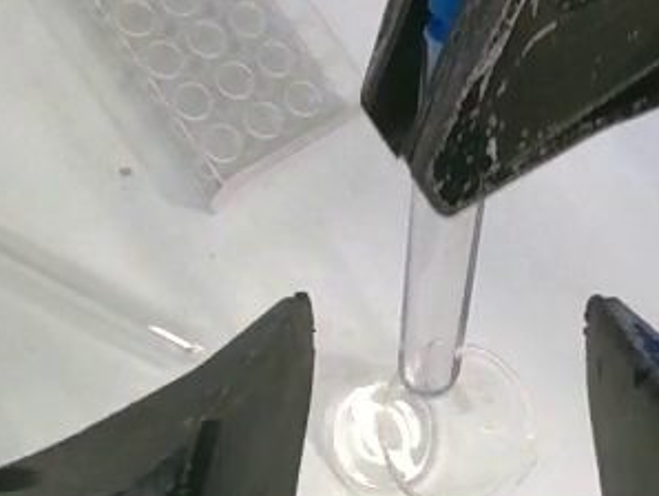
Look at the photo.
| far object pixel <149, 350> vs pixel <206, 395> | pixel <149, 350> |
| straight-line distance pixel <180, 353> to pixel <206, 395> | 24.3cm |
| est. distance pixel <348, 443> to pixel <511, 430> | 7.5cm |
